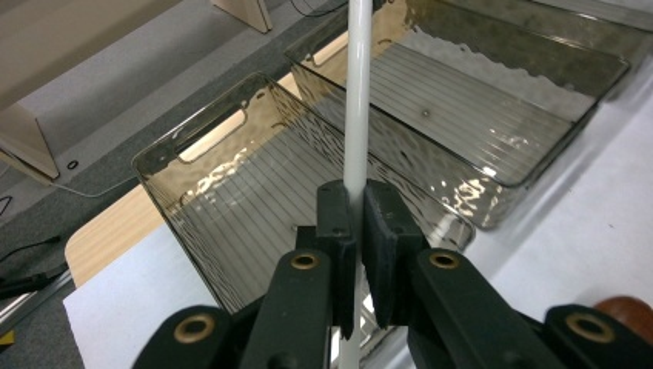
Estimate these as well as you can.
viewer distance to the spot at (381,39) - 0.428 meters
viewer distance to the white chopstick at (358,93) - 0.079 meters
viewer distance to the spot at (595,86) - 0.280 meters
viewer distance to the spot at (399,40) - 0.429 meters
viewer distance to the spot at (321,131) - 0.312 meters
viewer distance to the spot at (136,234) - 0.379 meters
